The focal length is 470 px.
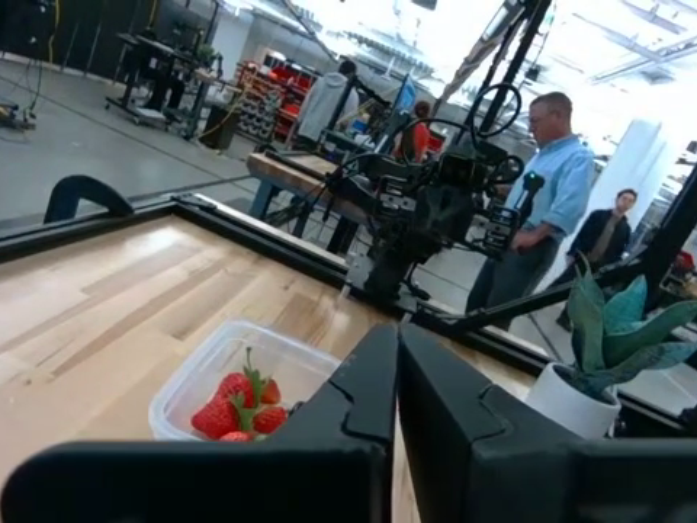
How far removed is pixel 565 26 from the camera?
430.1 cm

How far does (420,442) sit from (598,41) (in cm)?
522.2

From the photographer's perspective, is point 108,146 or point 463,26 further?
point 463,26

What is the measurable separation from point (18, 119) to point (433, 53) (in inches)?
140.67

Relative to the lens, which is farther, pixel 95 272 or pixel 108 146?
pixel 108 146

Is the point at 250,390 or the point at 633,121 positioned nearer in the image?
the point at 250,390

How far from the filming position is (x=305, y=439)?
0.187 ft

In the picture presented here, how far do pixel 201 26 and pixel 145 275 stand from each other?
16.122 feet

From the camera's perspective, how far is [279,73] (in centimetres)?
462.7

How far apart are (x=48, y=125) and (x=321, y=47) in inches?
99.41

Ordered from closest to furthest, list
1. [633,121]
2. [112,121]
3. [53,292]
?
[53,292] < [633,121] < [112,121]

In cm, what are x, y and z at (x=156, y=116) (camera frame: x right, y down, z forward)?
(-194.2, -145.9, 479.2)

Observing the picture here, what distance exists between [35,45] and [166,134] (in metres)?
1.282

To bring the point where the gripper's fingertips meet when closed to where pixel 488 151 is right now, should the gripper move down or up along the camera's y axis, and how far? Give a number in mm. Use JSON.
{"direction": "up", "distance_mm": 168}

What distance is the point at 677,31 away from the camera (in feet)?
12.964

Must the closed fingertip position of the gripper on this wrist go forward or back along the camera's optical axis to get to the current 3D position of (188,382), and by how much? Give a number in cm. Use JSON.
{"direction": "forward", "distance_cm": 22.2}

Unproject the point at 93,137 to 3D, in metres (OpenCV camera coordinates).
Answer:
(-2.235, -1.089, 4.166)

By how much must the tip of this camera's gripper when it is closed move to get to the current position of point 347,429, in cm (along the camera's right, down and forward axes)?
(-1.3, 0.1, -4.9)

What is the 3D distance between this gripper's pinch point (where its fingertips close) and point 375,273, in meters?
0.634

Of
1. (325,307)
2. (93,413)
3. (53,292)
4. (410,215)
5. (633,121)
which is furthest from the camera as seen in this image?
(633,121)

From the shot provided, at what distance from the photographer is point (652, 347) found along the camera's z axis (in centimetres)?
46.9

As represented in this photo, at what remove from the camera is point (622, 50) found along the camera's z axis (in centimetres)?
425.0

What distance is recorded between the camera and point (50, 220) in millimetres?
636

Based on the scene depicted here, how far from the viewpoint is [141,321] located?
458 millimetres

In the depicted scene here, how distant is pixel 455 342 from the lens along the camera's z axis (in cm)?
74.7

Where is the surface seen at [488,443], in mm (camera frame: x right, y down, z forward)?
(17, 22, 56)

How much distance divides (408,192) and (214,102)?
15.082 ft
